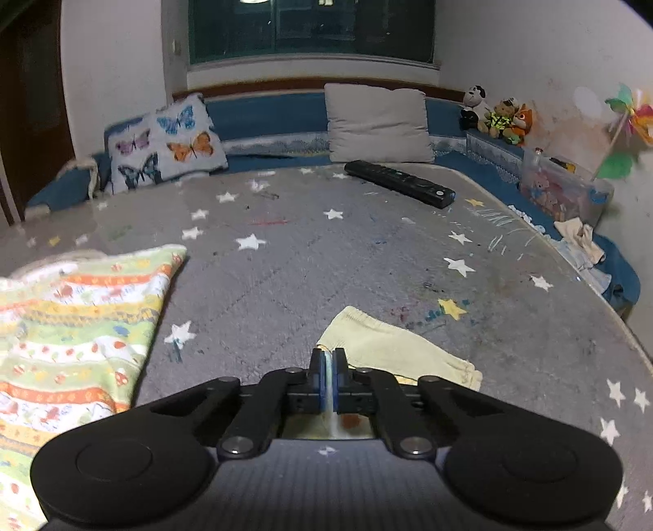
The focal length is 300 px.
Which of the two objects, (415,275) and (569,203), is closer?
(415,275)

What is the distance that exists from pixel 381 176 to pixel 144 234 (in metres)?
0.319

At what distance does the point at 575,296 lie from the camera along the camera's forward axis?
22.7 cm

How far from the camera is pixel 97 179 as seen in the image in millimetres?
1268

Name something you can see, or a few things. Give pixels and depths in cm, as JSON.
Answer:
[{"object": "black remote", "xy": [400, 184], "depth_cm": 38.4}]

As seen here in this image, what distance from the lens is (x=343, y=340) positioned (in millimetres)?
189

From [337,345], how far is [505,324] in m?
0.133

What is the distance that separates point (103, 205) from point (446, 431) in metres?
0.543

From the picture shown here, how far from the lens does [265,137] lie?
1575mm

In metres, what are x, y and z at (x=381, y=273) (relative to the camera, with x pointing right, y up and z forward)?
(0.046, 0.008, 0.251)

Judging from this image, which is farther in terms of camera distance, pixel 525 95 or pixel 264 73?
pixel 264 73

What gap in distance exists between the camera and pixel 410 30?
6.231 ft

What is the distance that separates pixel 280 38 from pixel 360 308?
2622 mm

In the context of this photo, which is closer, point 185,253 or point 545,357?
point 545,357

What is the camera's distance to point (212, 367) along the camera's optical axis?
0.177 m

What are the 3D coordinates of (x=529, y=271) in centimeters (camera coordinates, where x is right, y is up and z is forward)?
(20.5, 1.2, 25.8)

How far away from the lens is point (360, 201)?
36.1 cm

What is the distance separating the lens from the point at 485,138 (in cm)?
148.3
